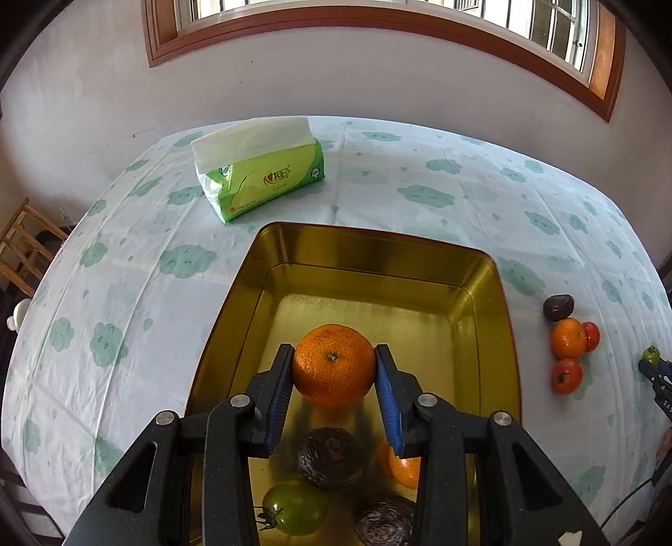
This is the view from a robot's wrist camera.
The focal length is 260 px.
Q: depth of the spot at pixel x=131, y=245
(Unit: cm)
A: 24.4 centimetres.
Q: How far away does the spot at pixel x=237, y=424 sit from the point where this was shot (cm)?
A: 6.6 centimetres.
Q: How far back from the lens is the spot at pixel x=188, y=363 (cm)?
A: 16.9 centimetres.
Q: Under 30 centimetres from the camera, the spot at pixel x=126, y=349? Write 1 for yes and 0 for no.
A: 1
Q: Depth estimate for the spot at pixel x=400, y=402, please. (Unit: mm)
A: 78 millimetres.
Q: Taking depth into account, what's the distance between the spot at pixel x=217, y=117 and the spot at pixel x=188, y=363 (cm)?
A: 79.4 centimetres.
